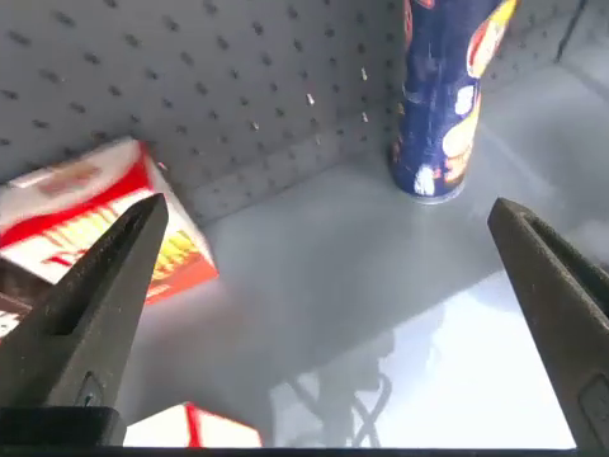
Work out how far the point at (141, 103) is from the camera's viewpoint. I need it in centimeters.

~26.6cm

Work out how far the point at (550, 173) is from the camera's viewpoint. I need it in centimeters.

~37.2cm

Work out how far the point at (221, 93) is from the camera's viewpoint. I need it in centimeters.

~28.6cm

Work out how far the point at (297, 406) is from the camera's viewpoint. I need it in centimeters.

~29.0cm

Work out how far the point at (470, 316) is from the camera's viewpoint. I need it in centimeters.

~31.0cm

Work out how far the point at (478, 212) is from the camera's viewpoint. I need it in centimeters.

~35.6cm

